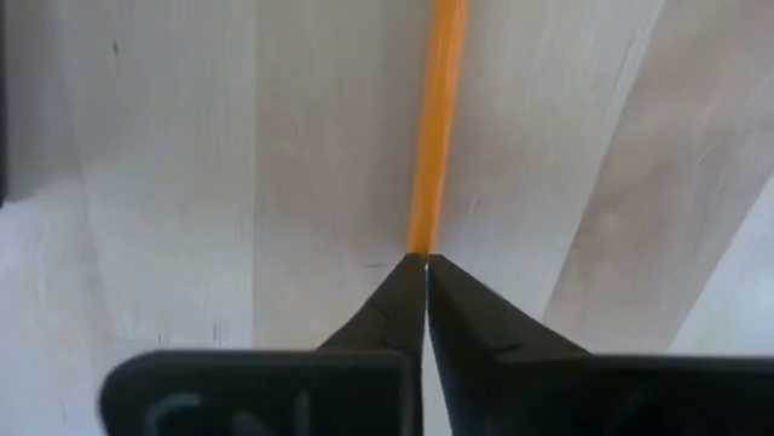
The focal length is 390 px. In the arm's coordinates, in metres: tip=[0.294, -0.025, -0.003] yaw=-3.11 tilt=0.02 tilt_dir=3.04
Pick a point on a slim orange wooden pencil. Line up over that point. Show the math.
Slim orange wooden pencil: pixel (437, 121)
Going straight down, the gripper lands at: (418, 263)
Error right in the image: about 0.003 m
Error up in the image: about 0.043 m
Image right, in the arm's axes = (cos(yaw), sin(yaw)) = (cos(-3.11), sin(-3.11)) = (-1.000, -0.032)
Image up, in the arm's axes = (-sin(yaw), cos(yaw)) = (0.032, -1.000)
Move = error right * image right + error up * image up = 0.003 * (-1.000, -0.032) + 0.043 * (0.032, -1.000) = (-0.002, -0.043) m
Target = tip + move = (0.294, -0.025) + (-0.002, -0.043) = (0.292, -0.068) m
Distance to move = sqrt((-0.002)^2 + (-0.043)^2) = 0.043 m
Lined up to begin with (within 0.02 m)? 0.043 >= 0.02, so no
